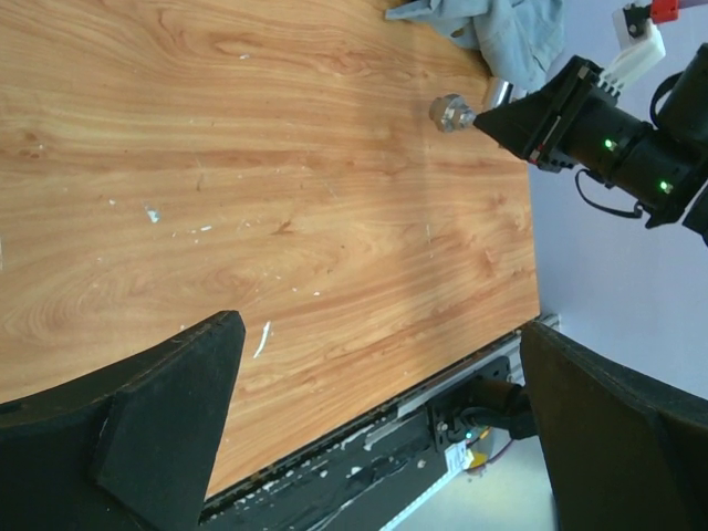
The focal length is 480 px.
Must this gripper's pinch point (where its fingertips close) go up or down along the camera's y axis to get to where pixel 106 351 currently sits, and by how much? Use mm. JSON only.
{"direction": "down", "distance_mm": 39}

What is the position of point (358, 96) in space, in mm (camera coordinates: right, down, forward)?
(6, -178, 506)

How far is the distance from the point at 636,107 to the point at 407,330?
0.52 metres

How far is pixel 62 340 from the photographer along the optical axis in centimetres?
31.5

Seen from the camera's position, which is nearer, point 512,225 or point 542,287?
point 512,225

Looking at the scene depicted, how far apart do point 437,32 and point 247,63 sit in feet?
1.00

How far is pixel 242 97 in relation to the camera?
1.342 feet

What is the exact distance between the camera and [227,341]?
0.14m

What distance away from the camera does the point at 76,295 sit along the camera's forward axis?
32.1cm

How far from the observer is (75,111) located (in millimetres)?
322

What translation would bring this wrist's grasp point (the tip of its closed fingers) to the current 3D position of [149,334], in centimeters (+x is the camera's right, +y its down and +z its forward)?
(-15.6, 3.0, 20.5)

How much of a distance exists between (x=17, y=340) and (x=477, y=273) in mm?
527

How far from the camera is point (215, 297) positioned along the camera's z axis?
38.9cm

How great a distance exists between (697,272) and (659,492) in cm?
77.9

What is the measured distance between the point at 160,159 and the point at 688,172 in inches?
16.10

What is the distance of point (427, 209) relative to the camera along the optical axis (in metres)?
0.59

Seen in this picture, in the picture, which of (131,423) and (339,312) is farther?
(339,312)

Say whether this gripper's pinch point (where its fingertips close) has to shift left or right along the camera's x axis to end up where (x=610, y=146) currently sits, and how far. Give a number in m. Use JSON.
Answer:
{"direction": "right", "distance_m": 0.213}

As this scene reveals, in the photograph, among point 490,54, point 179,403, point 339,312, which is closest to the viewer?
point 179,403

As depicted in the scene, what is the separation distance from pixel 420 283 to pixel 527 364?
44.0 centimetres

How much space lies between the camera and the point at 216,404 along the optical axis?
131 mm

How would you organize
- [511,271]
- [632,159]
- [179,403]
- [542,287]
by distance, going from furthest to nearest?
1. [542,287]
2. [511,271]
3. [632,159]
4. [179,403]

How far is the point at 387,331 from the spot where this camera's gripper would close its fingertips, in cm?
38.9

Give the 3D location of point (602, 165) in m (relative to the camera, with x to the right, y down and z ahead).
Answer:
(0.219, -0.088, 0.407)

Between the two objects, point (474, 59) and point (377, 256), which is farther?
point (474, 59)

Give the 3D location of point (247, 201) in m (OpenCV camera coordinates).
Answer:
(-0.090, -0.054, 0.411)

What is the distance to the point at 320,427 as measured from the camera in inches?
18.19
